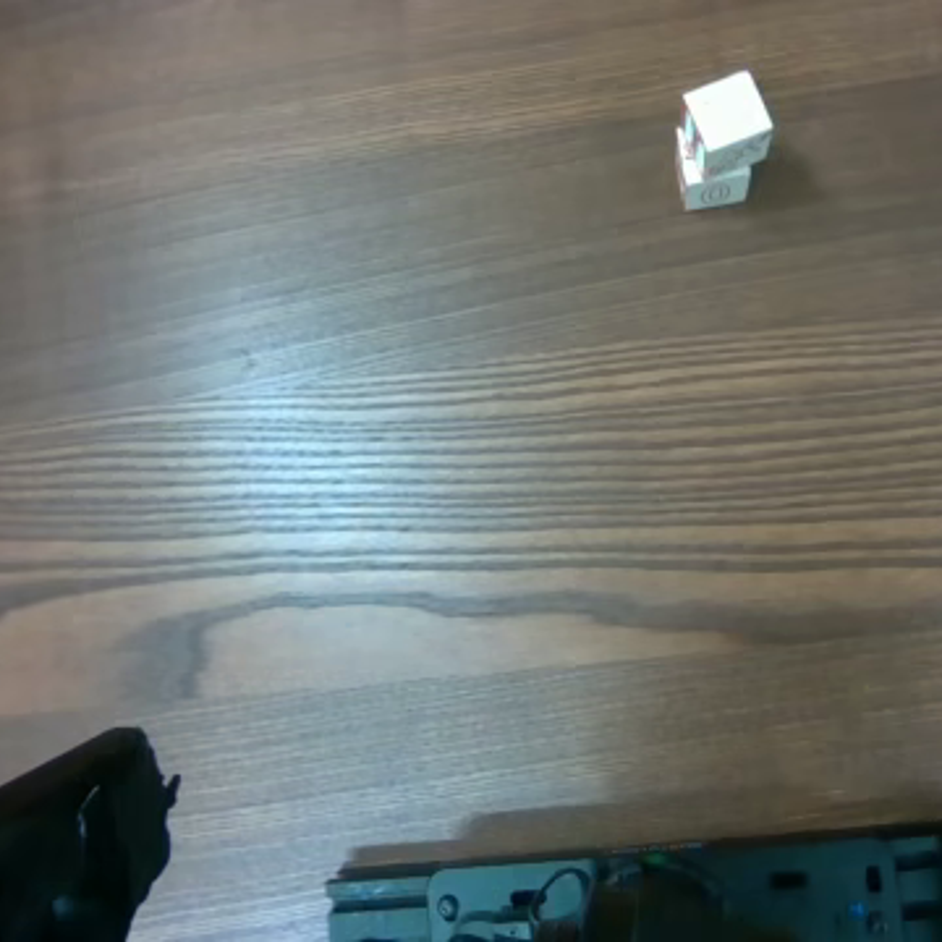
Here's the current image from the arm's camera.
[INFO] sideways and up-down TCP shift to the cube at (x=723, y=119): right 6.3 centimetres / up 4.9 centimetres
[INFO] gripper advance needed to reach the cube at (x=723, y=119): 32.0 centimetres
